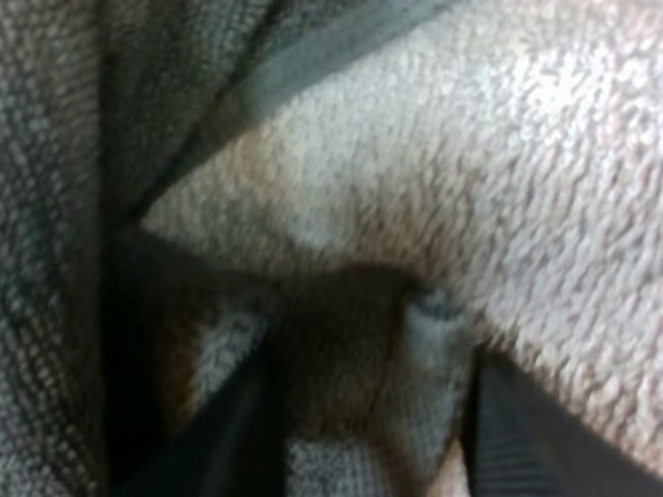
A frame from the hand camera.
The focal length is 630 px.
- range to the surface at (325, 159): 0.11 metres.
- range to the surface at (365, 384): 0.11 metres.
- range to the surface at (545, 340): 0.11 metres.
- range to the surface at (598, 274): 0.10 metres.
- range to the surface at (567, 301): 0.10 metres.
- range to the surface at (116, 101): 0.12 metres.
